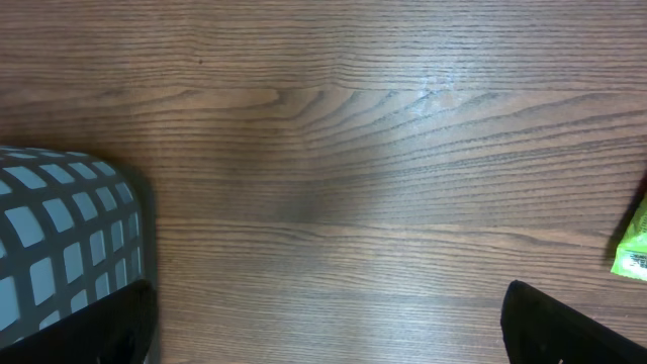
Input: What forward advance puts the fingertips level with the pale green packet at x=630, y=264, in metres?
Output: About 0.144 m
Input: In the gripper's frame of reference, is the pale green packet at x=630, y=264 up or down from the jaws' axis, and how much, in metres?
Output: Down 0.108 m
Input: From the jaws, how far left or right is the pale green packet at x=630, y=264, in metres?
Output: Right 0.256 m
